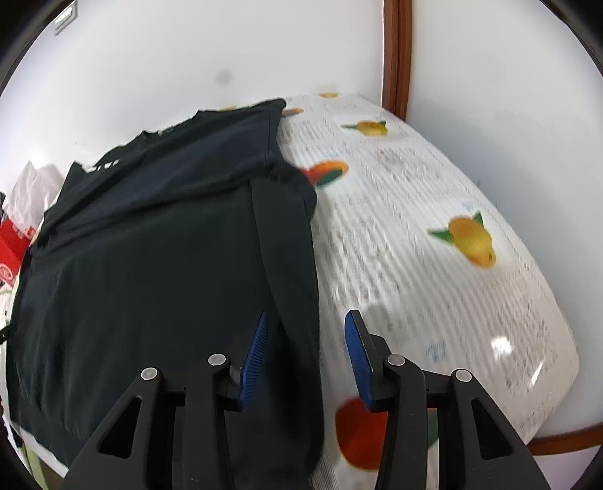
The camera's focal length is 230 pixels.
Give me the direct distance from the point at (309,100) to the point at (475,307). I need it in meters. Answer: about 0.508 meters
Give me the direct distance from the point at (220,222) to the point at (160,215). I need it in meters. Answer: about 0.081 meters
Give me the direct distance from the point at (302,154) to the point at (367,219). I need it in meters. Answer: about 0.137 meters
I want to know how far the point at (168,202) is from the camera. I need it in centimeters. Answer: about 22.4 centimeters
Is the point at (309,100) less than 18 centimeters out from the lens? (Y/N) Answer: N
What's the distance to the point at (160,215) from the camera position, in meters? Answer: about 0.211 meters
